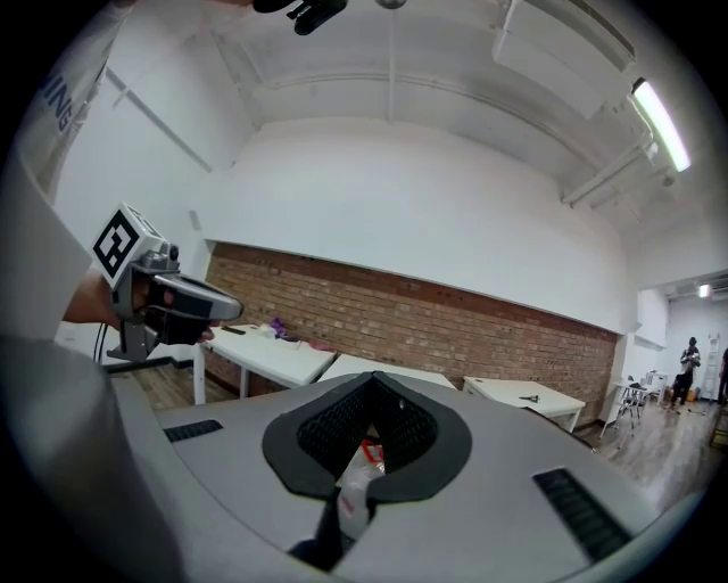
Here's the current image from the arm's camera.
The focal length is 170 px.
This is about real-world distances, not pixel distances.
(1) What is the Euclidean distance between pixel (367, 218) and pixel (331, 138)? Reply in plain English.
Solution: A string stretched from pixel (367, 218) to pixel (331, 138) would measure 3.5ft.
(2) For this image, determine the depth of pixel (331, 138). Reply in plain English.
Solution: Along the camera's viewing axis, pixel (331, 138) is 4.5ft out.
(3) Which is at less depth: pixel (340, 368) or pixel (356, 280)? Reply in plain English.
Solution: Of pixel (340, 368) and pixel (356, 280), the shallower in depth is pixel (340, 368).
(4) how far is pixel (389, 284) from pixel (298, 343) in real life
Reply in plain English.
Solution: Measured point to point, pixel (298, 343) and pixel (389, 284) are 2.6ft apart.
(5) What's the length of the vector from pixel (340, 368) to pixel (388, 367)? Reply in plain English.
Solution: Pixel (340, 368) and pixel (388, 367) are 1.2ft apart.
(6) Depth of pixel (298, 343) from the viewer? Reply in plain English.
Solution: Pixel (298, 343) lies at roughly 3.8ft from the camera.
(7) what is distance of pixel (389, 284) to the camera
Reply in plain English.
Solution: The range from the camera to pixel (389, 284) is 4.3ft.
